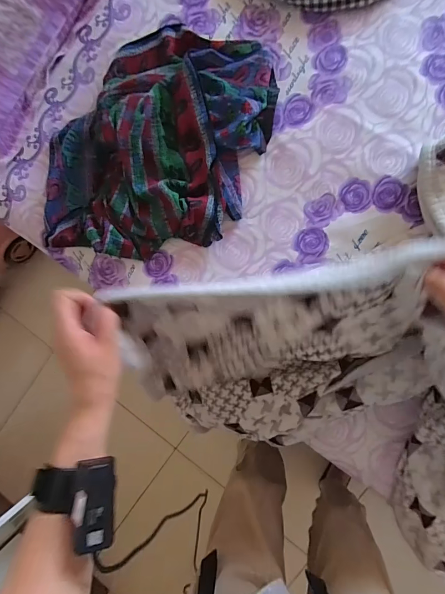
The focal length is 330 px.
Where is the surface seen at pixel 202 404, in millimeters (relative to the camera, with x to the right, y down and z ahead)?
(-42, 232, 704)

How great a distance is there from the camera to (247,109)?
64.4 centimetres

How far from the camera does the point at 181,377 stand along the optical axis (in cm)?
63.5

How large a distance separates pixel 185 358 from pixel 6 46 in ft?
2.52

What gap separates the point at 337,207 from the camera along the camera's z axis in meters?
0.68

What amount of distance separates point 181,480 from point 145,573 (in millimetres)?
595

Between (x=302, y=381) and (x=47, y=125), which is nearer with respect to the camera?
(x=302, y=381)

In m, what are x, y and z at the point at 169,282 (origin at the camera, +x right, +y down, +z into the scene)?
(-0.120, -0.032, 0.739)

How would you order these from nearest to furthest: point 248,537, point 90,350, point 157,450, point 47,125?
1. point 90,350
2. point 248,537
3. point 47,125
4. point 157,450

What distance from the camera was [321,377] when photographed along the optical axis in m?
0.60

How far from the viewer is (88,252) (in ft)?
2.55

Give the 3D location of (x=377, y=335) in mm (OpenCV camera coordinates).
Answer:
(250, 62, 529)

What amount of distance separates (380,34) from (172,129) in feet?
1.52

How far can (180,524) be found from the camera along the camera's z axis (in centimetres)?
155.8

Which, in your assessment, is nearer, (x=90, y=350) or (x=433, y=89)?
(x=90, y=350)

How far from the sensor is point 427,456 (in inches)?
24.39

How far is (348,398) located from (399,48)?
70.8 centimetres

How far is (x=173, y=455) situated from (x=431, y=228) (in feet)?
3.78

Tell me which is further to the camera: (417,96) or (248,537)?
(417,96)

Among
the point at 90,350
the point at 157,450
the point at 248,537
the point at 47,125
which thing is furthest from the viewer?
the point at 157,450

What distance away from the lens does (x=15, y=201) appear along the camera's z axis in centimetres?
80.8

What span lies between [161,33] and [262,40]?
8.80 inches

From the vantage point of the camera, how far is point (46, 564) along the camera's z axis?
0.28 metres
